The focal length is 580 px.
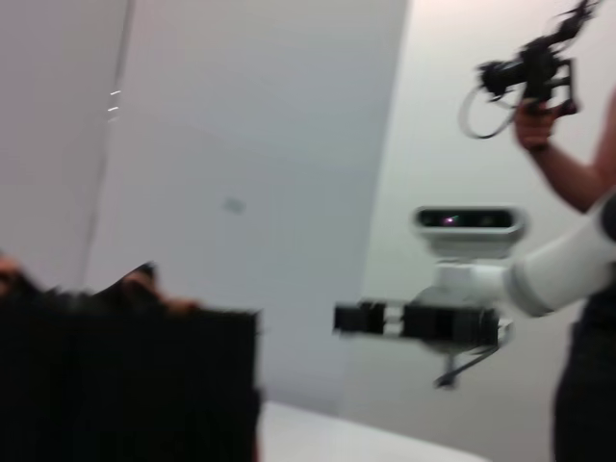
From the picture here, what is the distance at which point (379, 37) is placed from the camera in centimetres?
85.3

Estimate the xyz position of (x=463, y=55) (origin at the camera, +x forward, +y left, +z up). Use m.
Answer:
(2.382, -0.652, 0.721)

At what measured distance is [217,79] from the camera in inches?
34.22

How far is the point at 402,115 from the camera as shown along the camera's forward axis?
2562mm

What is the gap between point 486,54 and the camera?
238.4 cm

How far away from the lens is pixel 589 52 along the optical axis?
2.283 m

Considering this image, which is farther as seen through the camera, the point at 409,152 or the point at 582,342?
the point at 409,152

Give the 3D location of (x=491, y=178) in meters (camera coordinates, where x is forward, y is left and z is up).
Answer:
(2.566, -0.826, 0.241)

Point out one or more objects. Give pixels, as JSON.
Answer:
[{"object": "person", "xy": [577, 183]}]

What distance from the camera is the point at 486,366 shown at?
8.967 ft

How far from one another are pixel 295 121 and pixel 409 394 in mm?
2207

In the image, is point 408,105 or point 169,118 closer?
point 169,118

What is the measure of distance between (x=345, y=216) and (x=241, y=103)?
0.742 ft

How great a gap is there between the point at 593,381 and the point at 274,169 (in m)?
0.766

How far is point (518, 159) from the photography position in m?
2.537

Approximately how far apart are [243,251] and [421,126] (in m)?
1.875

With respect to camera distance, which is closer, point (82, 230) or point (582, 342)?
point (82, 230)

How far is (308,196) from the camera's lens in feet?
2.806
